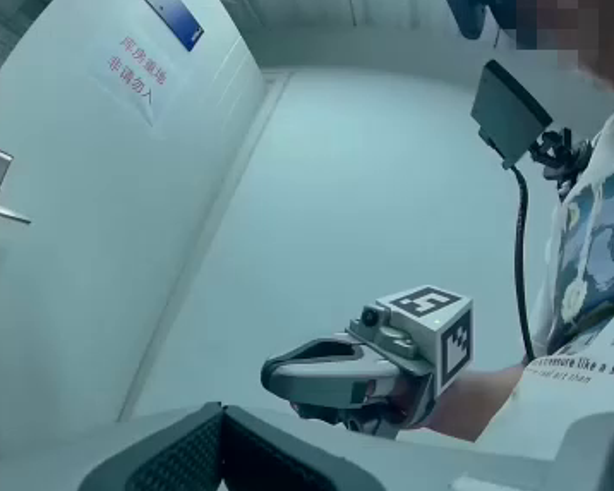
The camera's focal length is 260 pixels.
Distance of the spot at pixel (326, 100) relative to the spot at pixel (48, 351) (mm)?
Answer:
1351 millimeters.
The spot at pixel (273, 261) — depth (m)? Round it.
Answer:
0.89 meters.
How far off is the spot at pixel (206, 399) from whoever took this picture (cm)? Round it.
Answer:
77 centimeters.
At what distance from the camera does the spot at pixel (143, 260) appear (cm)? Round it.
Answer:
73 centimeters.
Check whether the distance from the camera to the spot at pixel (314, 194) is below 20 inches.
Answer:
Nope.
